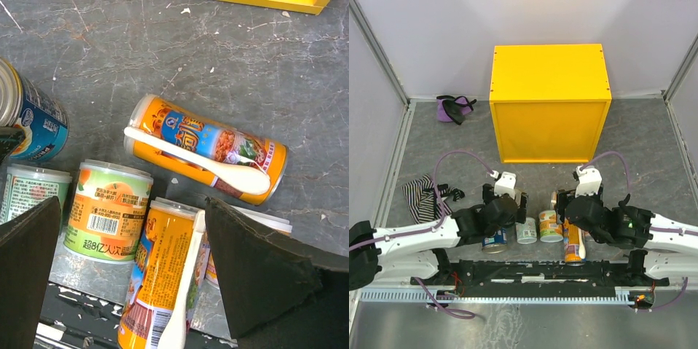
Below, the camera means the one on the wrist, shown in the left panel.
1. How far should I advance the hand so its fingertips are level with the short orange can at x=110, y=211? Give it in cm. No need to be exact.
5 cm
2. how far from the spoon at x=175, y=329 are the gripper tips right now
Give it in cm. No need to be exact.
15 cm
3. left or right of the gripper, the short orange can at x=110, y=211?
Left
